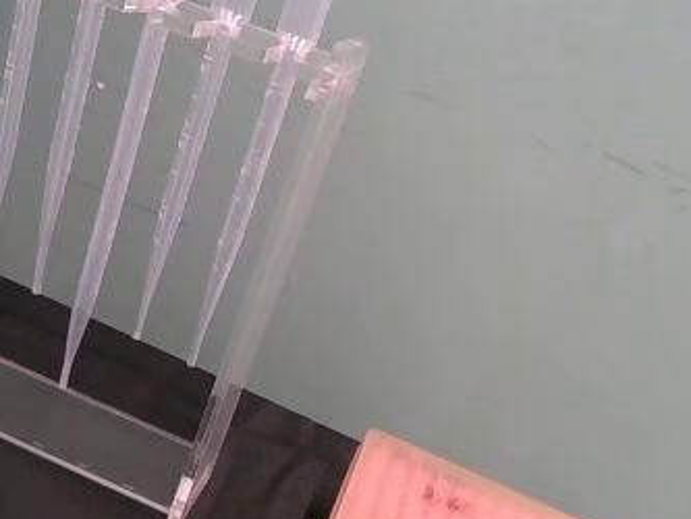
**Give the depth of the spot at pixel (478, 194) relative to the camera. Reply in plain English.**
It's about 66.5 centimeters away.

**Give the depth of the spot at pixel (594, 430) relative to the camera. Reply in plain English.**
Estimated at 72.6 centimeters.

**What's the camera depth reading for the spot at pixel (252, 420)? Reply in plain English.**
Somewhere near 39.6 centimeters.

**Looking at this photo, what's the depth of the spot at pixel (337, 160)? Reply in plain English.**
Maybe 67.2 centimeters.

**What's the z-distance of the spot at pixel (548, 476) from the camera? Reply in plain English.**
Estimated at 75.0 centimeters.

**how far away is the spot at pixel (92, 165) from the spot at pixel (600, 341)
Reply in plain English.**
That's roughly 47.4 centimeters.

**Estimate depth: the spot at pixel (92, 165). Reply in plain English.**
It's about 75.6 centimeters away.

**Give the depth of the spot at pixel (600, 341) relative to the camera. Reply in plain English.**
It's roughly 69.6 centimeters from the lens.

